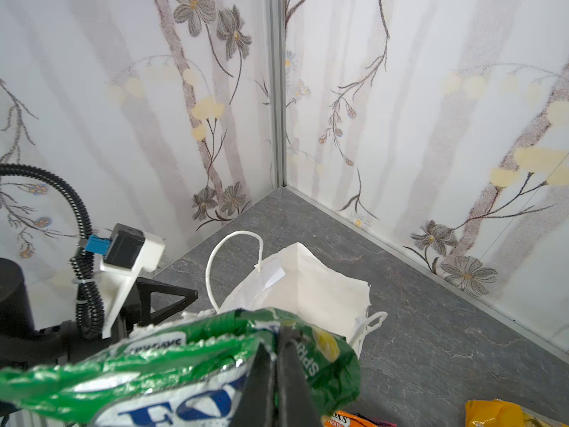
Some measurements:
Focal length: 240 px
* **larger camera distance the surface at (481, 335) or the surface at (559, 167):** the surface at (481, 335)
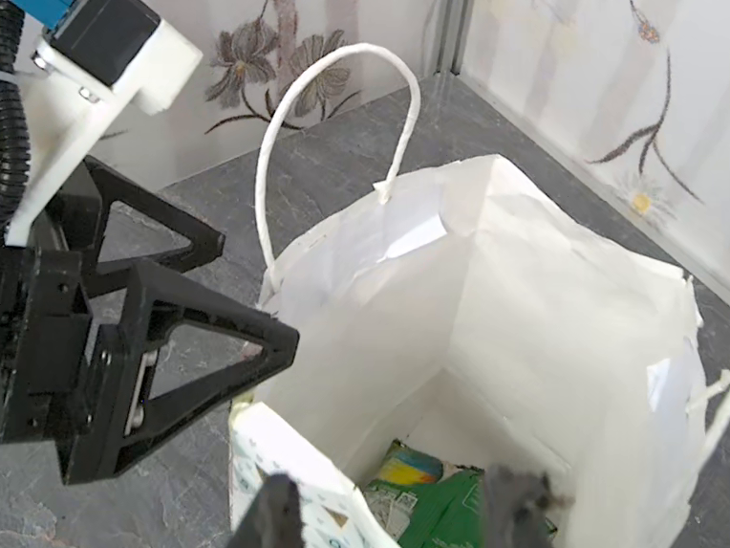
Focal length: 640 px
* **larger camera distance the surface at (411, 268) or the surface at (298, 29):** the surface at (298, 29)
